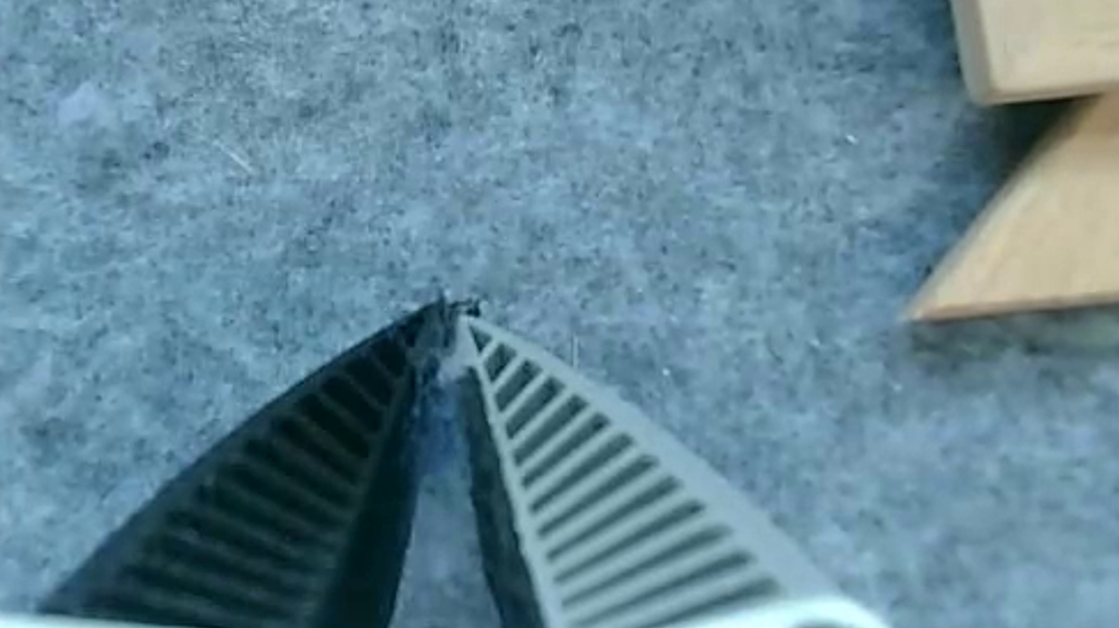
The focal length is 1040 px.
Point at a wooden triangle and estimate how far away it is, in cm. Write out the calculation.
Position in the image: (1110, 215)
Edge pixels: (1054, 134), (1073, 305)
Size in pixels = sqrt((1073 - 1054)^2 + (305 - 134)^2) = 172 px
Real size ≈ 1.9 cm
Distance = focal length * real size / size in pixels = 1040 * 1.9 / 172 = 11.5 cm
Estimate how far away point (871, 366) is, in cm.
12.6
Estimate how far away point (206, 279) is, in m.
0.139
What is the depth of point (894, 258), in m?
0.127
